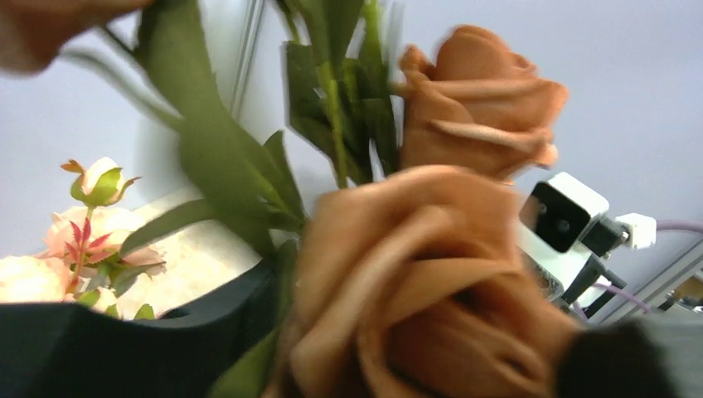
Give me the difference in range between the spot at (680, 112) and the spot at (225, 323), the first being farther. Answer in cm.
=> 57.4
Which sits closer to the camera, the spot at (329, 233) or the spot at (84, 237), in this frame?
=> spot at (329, 233)
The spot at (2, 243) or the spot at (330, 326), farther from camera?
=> spot at (2, 243)
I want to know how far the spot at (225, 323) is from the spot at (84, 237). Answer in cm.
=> 21.1
